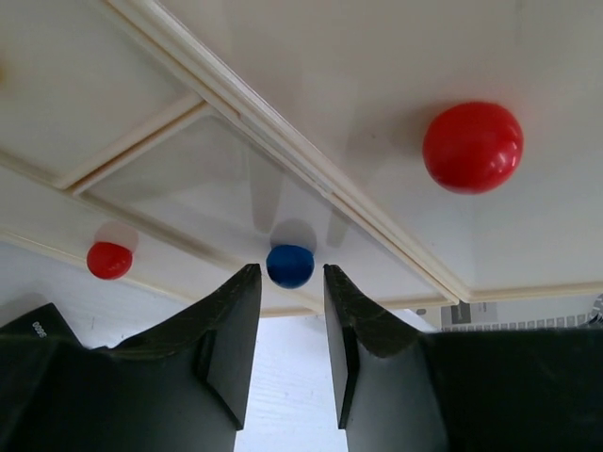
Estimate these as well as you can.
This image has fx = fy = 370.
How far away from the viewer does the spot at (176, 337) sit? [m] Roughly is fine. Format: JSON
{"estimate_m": 0.08}
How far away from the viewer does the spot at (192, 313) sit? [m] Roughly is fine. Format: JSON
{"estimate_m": 0.09}
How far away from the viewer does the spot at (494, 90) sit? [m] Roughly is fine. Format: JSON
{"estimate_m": 0.07}
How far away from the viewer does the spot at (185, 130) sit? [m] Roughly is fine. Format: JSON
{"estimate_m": 0.09}
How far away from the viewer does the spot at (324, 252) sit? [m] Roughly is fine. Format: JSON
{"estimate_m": 0.15}
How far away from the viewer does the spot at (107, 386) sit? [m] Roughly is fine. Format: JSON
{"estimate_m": 0.05}
